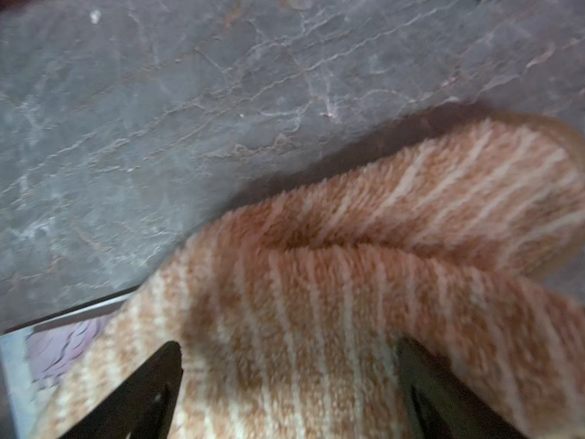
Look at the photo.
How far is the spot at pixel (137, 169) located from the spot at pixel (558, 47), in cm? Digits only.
21.6
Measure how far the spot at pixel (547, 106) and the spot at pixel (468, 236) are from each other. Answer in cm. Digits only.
7.0
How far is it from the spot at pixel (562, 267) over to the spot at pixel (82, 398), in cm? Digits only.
21.8
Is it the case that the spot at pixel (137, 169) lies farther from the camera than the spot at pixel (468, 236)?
Yes
